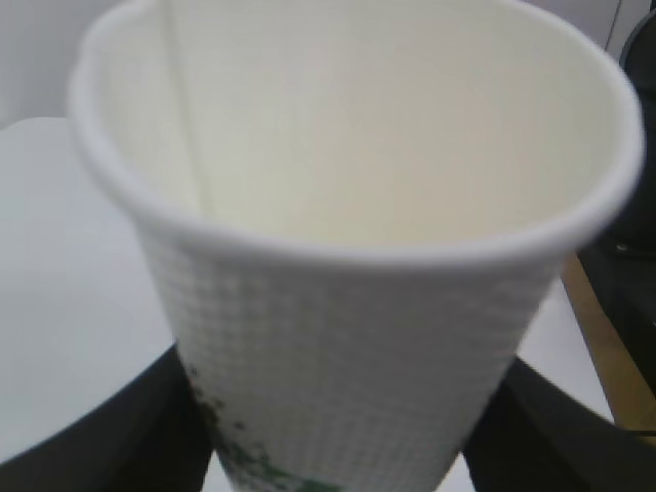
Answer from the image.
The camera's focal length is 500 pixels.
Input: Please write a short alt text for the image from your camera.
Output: White paper cup between dark gripper fingers
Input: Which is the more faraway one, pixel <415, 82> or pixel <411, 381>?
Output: pixel <415, 82>
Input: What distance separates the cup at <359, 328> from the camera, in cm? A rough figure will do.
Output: 6 centimeters
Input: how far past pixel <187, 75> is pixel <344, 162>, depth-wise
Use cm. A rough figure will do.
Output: 3 centimeters
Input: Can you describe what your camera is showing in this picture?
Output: A white paper cup with some green marking near its base is seen close up, between dark gripper fingers, above a pale surface.
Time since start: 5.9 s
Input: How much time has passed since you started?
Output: 5.9 s
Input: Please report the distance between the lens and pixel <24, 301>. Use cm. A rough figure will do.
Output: 35 centimeters
